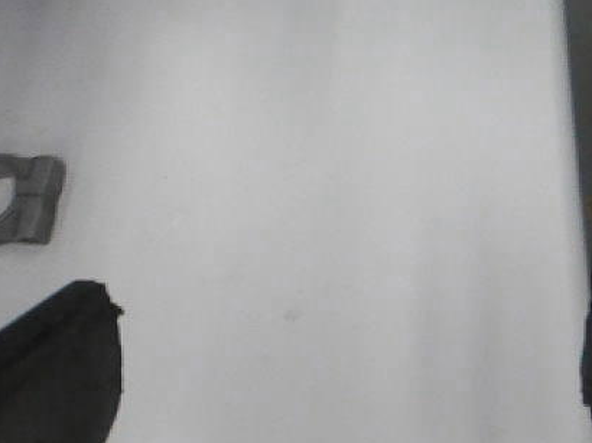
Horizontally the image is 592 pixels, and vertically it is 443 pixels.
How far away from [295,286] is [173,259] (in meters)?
0.052

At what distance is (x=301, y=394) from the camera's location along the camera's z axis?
0.268 meters

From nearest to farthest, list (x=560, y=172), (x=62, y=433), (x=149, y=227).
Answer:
1. (x=62, y=433)
2. (x=560, y=172)
3. (x=149, y=227)

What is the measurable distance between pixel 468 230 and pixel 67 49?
209 millimetres

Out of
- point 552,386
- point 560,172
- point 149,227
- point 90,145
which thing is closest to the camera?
point 552,386

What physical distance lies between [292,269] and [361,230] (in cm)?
3.2

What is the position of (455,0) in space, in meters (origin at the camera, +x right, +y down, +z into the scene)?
(0.073, -0.101, 0.314)

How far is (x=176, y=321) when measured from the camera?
28.7cm

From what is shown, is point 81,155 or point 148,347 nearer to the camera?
point 148,347

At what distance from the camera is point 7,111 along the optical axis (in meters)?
0.338

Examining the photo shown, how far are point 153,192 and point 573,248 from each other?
0.174 metres

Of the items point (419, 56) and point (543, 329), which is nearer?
point (543, 329)

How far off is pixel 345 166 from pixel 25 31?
7.05 inches

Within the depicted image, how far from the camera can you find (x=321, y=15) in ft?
1.065

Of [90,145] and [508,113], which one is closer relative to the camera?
[508,113]

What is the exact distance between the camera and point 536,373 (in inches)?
10.04

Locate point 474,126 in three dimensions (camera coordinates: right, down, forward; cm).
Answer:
(7.5, -4.0, 29.1)

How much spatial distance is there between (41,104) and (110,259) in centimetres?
8.9

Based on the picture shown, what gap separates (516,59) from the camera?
0.298 m

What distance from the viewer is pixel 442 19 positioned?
312mm

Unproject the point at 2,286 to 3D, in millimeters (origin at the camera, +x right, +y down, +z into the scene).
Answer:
(-121, 26, 307)

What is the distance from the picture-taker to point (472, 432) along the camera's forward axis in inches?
9.95

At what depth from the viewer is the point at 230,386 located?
275 millimetres
